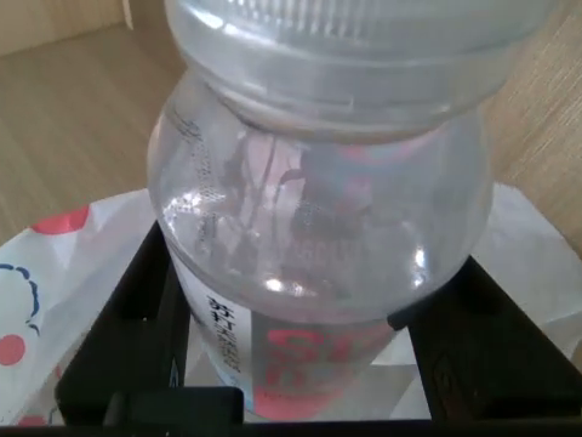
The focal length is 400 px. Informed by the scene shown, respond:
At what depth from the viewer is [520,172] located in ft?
1.055

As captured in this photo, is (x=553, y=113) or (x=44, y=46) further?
(x=44, y=46)

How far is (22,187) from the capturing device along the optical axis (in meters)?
0.279

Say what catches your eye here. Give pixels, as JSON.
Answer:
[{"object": "bottle", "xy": [324, 243]}]

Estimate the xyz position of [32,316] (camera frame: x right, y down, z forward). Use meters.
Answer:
(-0.114, 0.043, 0.164)

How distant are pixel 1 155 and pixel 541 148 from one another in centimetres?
41.2

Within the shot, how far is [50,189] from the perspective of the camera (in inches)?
11.04

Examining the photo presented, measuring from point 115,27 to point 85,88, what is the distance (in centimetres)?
11.3

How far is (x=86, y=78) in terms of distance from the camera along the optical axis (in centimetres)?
36.2

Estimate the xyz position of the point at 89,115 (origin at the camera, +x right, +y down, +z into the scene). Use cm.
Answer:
(-17.8, -9.1, 33.2)

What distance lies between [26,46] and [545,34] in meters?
0.455

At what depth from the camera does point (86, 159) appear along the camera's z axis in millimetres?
303

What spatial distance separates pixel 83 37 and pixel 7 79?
3.75 inches

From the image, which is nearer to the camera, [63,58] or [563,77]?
[563,77]

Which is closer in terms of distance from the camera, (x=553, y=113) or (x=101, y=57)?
(x=553, y=113)

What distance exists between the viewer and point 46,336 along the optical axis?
0.164 metres

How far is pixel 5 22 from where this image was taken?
1.174 ft

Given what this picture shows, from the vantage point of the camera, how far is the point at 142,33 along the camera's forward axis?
421mm
